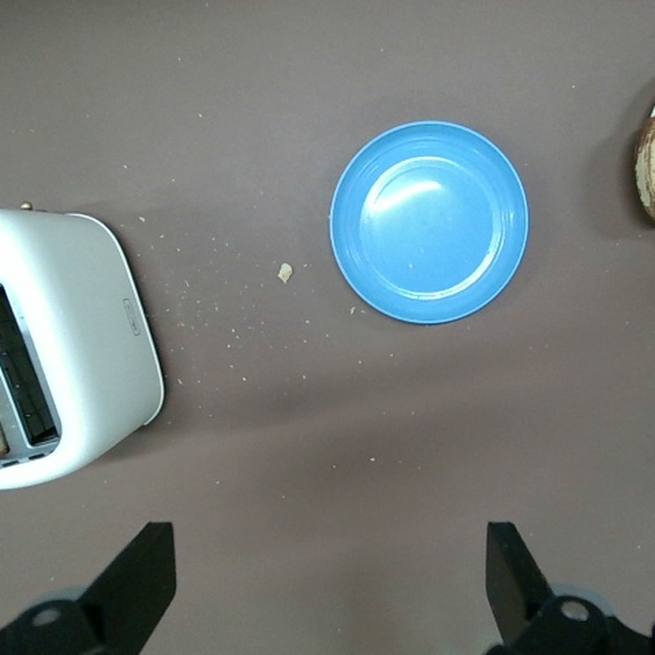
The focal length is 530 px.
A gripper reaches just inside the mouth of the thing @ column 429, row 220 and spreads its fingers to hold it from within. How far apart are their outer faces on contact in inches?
Around 7.1 in.
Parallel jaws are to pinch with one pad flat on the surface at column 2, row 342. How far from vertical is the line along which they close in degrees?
Around 45 deg.
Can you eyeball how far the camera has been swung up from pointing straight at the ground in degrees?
Around 9 deg.
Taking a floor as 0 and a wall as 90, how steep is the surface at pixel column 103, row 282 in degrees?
Around 89 deg.
